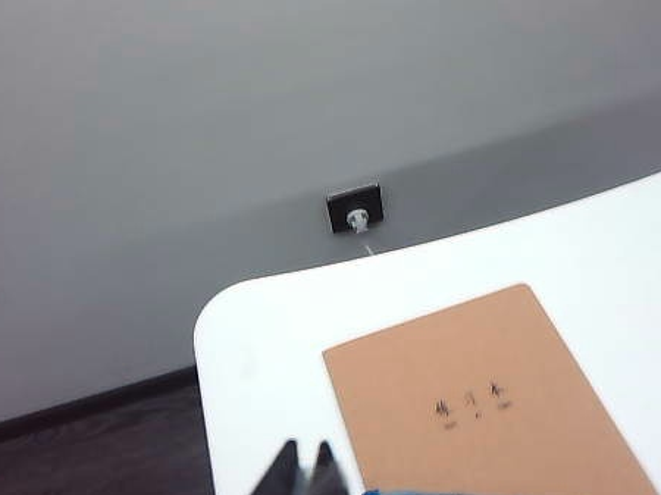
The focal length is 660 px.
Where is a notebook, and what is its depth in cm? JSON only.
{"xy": [469, 397], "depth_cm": 50.0}
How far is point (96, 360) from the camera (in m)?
1.17
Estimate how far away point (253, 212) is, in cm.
101.7
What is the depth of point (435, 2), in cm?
84.4
